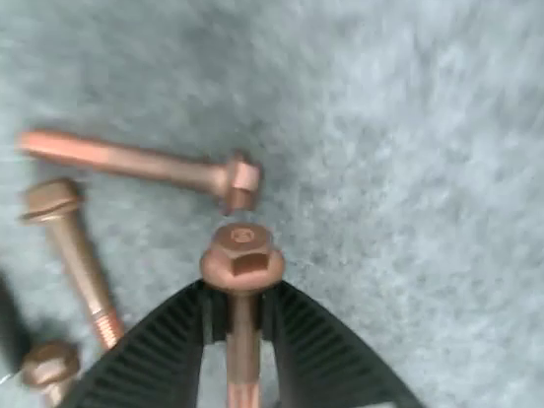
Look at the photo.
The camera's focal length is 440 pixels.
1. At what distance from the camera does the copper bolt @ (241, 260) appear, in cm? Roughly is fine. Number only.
10
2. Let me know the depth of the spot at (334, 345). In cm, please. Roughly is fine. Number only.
9
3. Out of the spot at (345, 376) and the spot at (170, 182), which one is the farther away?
spot at (170, 182)
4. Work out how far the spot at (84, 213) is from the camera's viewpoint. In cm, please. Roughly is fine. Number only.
15
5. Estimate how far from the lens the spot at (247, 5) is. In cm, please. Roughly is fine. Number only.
13
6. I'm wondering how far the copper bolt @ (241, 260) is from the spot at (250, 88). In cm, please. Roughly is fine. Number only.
6
